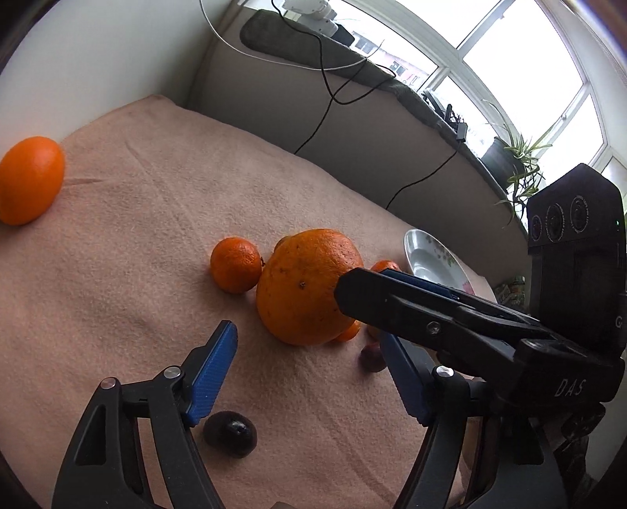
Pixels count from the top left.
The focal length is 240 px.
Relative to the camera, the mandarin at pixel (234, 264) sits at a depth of 14.4 cm.
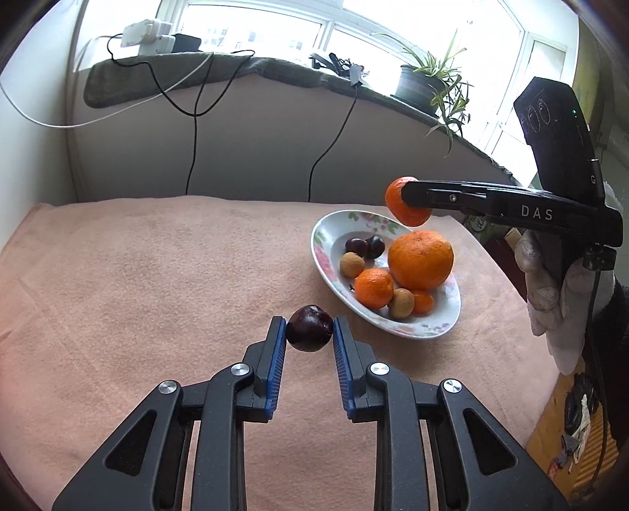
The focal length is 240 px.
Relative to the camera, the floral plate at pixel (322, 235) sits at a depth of 24.9 cm.
